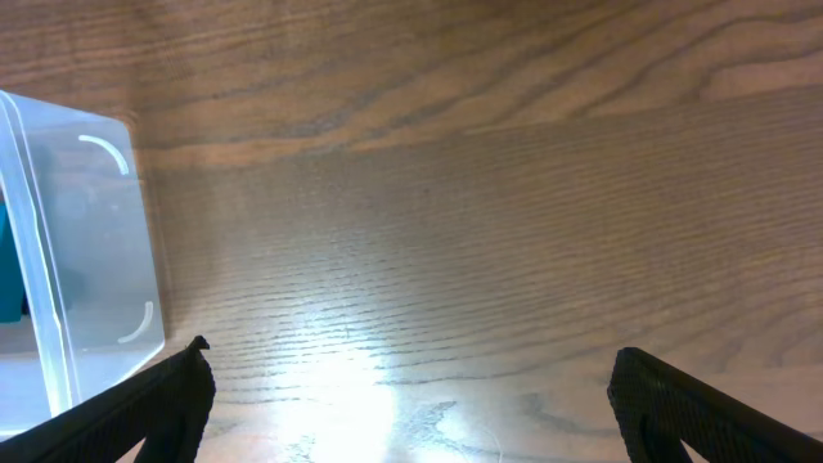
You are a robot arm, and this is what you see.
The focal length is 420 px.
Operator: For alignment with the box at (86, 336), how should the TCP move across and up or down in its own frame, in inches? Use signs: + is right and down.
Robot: [-9.3, 4.9]
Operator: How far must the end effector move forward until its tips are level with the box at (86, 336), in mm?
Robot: 168
